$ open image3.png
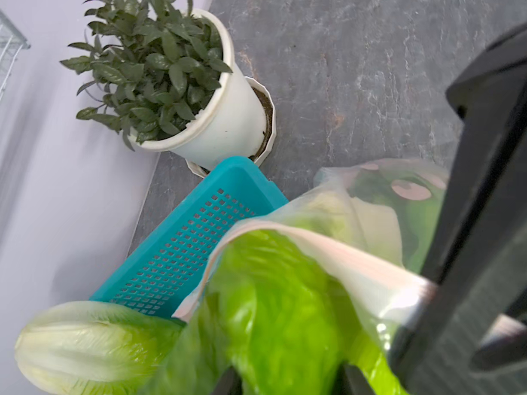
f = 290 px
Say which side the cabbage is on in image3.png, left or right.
left
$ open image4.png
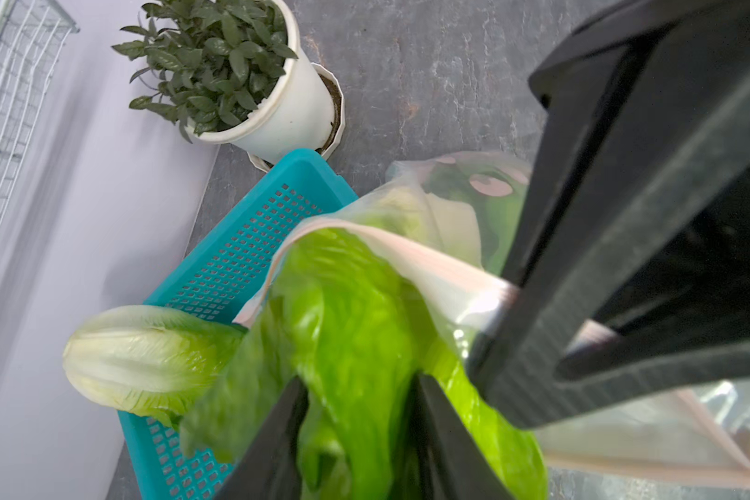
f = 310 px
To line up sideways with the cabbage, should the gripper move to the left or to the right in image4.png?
left
